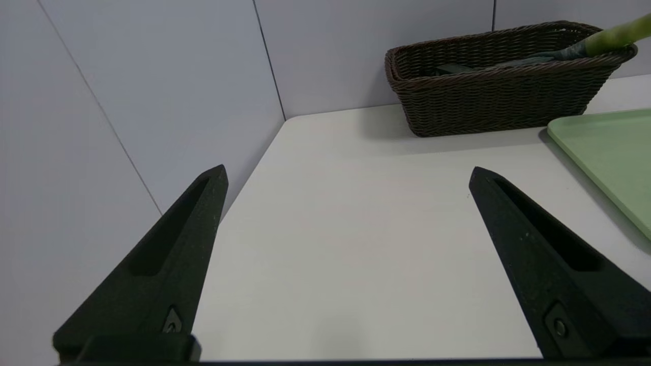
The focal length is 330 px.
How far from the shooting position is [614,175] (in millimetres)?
347

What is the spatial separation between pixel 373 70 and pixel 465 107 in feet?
0.731

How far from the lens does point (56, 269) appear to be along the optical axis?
229 mm

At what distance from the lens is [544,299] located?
0.082m

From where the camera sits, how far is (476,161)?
16.61 inches

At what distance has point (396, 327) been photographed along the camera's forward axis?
25.2 cm

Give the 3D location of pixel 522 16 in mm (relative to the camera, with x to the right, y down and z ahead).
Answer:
(325, -279, 534)

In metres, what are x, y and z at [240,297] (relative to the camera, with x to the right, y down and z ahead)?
(-0.080, 0.105, 0.308)

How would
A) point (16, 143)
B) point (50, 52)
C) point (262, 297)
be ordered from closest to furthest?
point (16, 143) → point (50, 52) → point (262, 297)

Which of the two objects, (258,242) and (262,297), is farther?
(258,242)

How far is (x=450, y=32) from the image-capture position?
22.22 inches

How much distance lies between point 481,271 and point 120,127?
34.1cm

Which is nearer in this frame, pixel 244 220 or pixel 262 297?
pixel 262 297

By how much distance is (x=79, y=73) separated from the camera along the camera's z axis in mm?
254

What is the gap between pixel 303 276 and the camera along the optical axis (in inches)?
12.39

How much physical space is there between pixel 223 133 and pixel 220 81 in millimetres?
73

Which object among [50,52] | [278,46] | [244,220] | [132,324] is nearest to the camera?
[132,324]

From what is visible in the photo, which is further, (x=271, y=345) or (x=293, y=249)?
(x=293, y=249)

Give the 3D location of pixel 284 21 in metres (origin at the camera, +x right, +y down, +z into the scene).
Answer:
(-0.074, -0.298, 0.591)

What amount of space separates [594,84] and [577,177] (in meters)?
0.143

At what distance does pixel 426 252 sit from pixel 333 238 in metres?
0.096

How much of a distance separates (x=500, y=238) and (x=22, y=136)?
281 millimetres

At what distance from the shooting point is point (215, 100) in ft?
1.458
